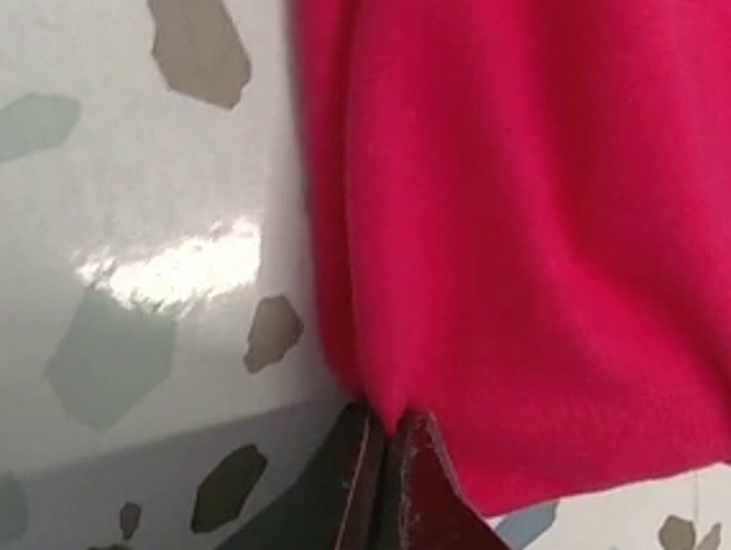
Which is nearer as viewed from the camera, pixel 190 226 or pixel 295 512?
pixel 295 512

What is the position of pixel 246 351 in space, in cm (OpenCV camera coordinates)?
(-1.6, 1.1, 14.0)

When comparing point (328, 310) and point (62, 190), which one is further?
point (328, 310)

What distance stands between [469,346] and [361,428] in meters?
0.02

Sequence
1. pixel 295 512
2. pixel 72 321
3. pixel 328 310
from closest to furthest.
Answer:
pixel 295 512 < pixel 72 321 < pixel 328 310

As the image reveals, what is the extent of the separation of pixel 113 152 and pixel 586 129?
0.211 feet

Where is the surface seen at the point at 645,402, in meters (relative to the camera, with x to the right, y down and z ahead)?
(0.043, 0.020, 0.152)

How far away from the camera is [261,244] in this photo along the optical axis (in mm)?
137

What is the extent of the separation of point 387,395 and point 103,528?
0.136 ft

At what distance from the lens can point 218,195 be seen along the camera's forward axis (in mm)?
133

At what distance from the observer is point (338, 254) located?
14.4 centimetres

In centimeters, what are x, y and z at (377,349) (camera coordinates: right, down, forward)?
(0.2, 1.0, 14.2)

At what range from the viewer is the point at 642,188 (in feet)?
0.46

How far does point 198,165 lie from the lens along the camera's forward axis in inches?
5.12

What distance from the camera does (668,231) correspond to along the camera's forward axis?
14.4 centimetres

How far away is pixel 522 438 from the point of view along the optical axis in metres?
0.15

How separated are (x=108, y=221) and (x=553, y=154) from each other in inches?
2.45

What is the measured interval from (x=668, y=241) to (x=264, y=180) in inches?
2.35

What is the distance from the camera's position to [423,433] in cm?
12.9

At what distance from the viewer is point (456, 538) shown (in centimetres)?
9.5

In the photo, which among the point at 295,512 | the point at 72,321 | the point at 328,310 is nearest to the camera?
the point at 295,512

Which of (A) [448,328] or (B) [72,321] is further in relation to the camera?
(A) [448,328]
